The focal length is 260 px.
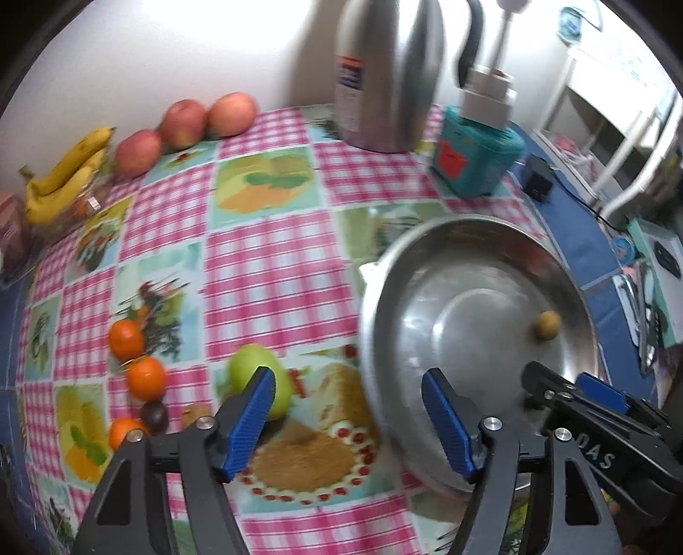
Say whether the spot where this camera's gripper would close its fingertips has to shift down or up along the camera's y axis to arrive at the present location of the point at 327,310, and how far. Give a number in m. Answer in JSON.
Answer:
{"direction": "up", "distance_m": 0.027}

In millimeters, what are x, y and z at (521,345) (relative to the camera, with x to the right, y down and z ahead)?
(155, 39, 192)

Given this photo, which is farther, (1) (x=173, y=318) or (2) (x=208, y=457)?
(1) (x=173, y=318)

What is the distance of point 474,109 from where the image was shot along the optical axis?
0.554 feet

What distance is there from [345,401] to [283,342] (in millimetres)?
62

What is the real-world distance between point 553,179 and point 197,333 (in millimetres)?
444

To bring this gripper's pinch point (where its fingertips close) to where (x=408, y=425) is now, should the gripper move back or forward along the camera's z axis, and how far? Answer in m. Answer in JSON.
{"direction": "forward", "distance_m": 0.027}

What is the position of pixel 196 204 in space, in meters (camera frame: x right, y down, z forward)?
(-0.160, -0.103, 0.234)

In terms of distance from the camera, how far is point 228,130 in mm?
277

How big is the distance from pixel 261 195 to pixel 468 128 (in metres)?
0.215

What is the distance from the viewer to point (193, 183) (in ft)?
0.811

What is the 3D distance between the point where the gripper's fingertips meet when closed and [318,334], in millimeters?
64

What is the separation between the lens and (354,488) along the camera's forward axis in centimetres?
14.7

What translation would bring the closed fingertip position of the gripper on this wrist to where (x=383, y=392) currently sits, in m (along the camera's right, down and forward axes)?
(0.023, 0.021, 0.020)

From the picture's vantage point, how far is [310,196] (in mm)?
241

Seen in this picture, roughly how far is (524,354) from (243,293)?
244 mm

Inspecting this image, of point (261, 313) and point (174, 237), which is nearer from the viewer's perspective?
point (261, 313)

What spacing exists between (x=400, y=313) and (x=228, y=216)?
184 mm

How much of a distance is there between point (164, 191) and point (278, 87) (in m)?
0.231

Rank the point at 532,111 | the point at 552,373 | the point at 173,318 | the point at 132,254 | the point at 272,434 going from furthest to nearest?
the point at 532,111, the point at 132,254, the point at 173,318, the point at 272,434, the point at 552,373

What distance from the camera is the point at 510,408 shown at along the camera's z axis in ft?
0.558

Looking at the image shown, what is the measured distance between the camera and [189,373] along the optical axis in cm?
17.2

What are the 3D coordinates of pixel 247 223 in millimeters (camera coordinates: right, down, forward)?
(-93, -73, 227)

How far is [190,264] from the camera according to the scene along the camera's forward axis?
8.19 inches

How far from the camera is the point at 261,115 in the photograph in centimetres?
31.6

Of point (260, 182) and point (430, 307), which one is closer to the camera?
point (430, 307)

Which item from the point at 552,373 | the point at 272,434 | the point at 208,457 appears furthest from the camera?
the point at 272,434
